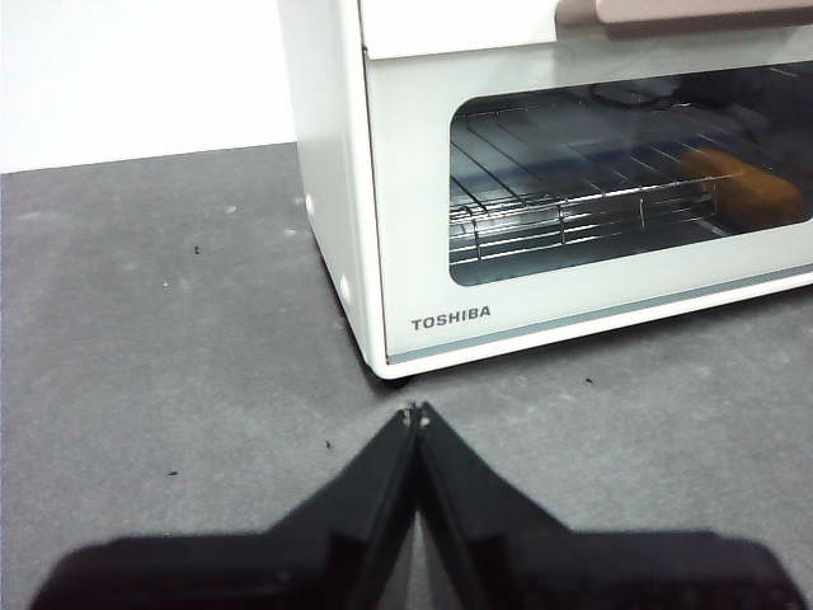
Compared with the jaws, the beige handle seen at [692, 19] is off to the right.
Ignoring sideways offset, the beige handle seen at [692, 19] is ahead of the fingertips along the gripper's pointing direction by 12.9 centimetres.
